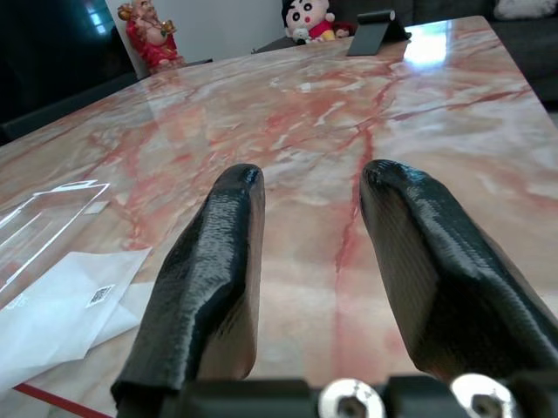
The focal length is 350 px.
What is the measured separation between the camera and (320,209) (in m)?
0.258

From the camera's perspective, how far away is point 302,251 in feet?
0.733

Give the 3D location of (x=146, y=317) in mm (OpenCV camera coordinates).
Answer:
(-23, 20, 63)

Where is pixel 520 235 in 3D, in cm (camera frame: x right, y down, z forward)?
(13.5, 1.8, 19.5)

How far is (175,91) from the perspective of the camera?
0.745 m

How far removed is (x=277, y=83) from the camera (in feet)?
1.967

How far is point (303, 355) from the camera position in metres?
0.163

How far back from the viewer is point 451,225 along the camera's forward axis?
0.064m

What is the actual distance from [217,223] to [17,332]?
229mm

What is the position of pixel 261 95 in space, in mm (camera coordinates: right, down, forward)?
(-24, -171, 559)

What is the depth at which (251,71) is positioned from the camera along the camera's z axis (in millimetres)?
728

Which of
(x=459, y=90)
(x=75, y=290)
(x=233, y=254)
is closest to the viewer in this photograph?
(x=233, y=254)

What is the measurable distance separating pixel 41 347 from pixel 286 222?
6.55 inches

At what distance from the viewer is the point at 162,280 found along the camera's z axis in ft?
0.204

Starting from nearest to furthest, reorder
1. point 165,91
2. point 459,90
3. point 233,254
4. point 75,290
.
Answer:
1. point 233,254
2. point 75,290
3. point 459,90
4. point 165,91

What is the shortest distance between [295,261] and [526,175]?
16.9 centimetres

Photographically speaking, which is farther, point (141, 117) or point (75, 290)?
point (141, 117)

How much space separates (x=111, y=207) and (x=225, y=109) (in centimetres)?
26.1

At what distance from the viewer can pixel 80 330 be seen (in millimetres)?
208

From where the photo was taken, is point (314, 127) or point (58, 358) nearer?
point (58, 358)

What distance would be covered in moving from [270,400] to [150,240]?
244 mm

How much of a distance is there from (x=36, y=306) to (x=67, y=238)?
0.084 meters
